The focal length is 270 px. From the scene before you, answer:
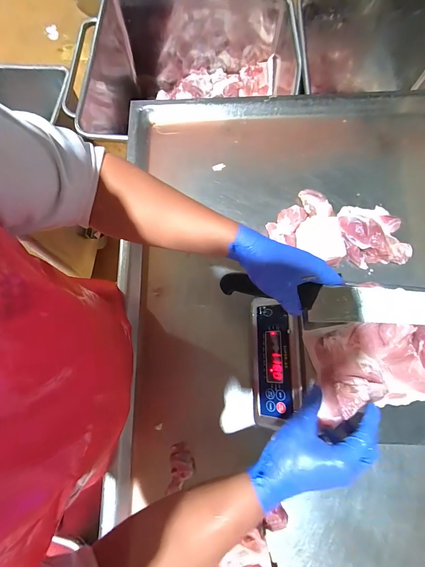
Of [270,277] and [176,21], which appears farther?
[176,21]

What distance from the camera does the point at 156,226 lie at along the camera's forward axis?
32.5cm

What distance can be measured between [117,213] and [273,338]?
0.322 m

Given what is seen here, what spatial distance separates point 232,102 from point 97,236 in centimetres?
73.2

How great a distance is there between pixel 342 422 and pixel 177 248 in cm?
32.8

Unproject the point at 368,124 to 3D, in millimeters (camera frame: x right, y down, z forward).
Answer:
(365, -372, 644)

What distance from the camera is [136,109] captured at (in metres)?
0.645

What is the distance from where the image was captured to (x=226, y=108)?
2.158 feet

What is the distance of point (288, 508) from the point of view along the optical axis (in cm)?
46.2

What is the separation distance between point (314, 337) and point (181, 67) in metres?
1.401

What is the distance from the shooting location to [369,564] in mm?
443

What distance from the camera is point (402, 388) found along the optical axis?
38.7 cm

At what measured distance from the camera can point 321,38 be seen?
1091mm

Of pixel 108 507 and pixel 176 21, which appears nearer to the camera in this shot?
pixel 108 507

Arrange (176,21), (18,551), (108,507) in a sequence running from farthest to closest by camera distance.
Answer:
(176,21)
(108,507)
(18,551)

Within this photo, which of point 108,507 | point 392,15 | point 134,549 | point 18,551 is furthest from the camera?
point 392,15

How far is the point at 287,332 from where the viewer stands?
0.466m

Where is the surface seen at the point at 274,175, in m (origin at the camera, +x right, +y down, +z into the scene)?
(0.140, -0.243, 0.618)

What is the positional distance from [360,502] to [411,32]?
5.158 ft

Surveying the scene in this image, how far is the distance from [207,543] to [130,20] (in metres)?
1.522

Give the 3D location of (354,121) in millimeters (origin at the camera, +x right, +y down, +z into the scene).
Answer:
(334, -381, 646)

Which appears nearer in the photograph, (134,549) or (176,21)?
(134,549)

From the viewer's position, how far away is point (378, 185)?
601mm
